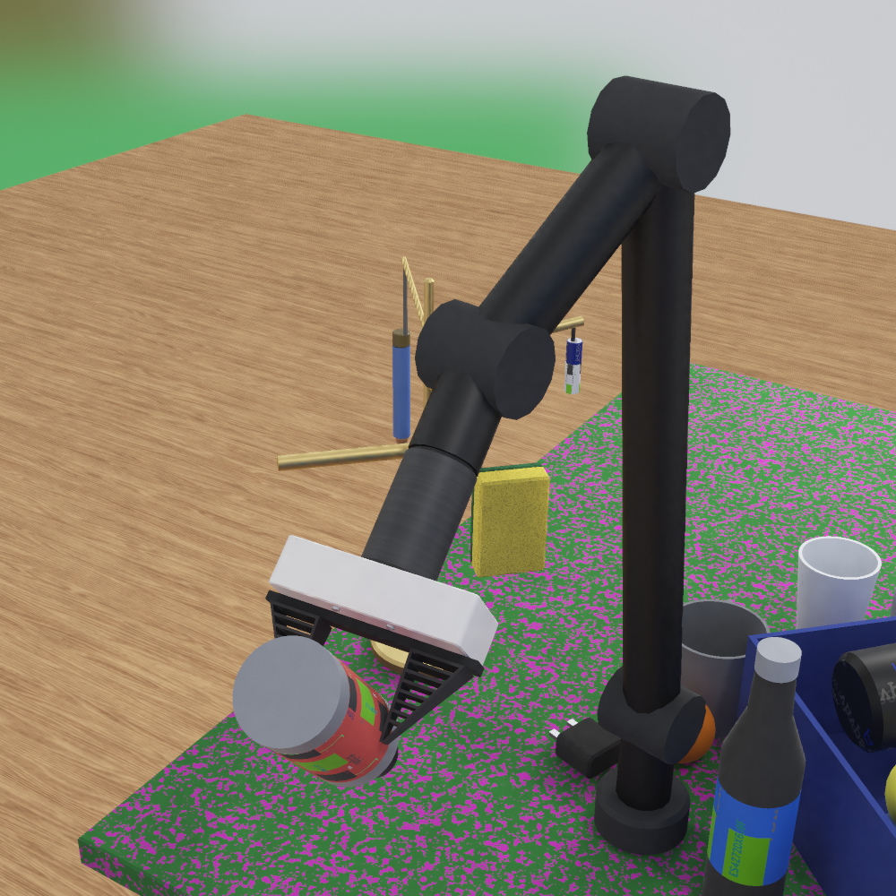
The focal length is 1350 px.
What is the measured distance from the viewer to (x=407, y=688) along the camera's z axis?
74.5 cm

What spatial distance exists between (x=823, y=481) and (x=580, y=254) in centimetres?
93.3

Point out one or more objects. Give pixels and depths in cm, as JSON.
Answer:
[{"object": "battery", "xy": [572, 366], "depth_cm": 120.9}, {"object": "marker", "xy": [401, 385], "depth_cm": 129.0}]

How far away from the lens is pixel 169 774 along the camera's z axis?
45.33 inches

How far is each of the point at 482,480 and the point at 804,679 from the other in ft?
1.177

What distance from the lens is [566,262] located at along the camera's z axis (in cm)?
78.4

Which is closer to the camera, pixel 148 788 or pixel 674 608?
pixel 674 608

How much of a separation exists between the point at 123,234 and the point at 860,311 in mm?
2738

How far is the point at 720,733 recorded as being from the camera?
120.1cm

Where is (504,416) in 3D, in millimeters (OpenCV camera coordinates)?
(33, -19, 792)

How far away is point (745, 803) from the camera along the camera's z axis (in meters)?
0.962

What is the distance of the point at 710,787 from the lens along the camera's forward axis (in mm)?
1145

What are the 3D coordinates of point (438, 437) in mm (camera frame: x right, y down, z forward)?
(-5, -6, 774)

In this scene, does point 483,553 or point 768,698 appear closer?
point 768,698

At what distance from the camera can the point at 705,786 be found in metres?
1.146

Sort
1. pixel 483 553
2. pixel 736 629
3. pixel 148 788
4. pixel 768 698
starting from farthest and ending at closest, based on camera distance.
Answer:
pixel 736 629, pixel 148 788, pixel 483 553, pixel 768 698

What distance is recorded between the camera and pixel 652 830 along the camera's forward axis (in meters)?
1.057

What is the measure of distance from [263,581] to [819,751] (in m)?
2.149
